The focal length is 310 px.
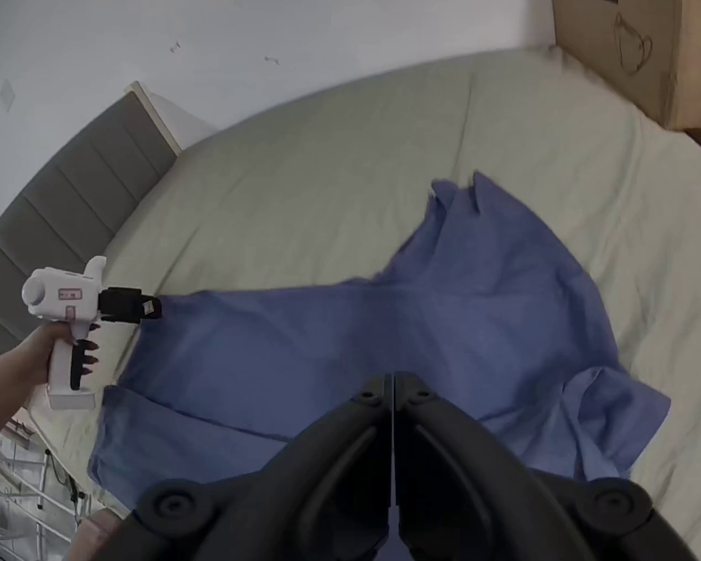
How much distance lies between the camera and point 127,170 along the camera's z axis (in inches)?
36.70

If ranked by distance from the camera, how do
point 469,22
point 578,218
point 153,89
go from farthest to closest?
1. point 153,89
2. point 469,22
3. point 578,218

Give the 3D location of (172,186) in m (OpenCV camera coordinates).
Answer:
(-0.586, -0.286, 0.891)

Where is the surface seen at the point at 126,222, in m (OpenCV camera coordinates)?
(-0.770, -0.172, 0.896)

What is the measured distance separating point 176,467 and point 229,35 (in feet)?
3.80

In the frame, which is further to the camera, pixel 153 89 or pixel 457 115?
pixel 153 89

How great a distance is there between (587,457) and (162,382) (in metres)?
0.48

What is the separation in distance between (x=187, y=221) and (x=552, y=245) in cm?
70.0

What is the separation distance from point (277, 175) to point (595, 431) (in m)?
0.64

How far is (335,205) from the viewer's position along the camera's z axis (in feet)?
1.52

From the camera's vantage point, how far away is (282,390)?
31.1 cm

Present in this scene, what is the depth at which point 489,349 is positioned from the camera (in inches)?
9.93

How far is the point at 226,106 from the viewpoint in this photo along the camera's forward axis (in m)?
1.02

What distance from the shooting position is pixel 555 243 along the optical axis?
0.899 ft

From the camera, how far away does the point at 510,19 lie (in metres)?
0.63

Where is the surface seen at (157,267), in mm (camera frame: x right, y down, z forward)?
(-401, -17, 579)

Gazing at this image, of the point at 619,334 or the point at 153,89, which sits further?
the point at 153,89

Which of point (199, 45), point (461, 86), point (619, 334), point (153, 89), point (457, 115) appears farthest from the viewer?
point (153, 89)

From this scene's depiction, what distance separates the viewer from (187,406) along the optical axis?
1.117 ft

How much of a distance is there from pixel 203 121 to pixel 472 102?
1.05 metres

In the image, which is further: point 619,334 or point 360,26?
point 360,26

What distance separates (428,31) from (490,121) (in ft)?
1.75

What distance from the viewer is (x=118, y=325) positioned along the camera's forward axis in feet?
1.70
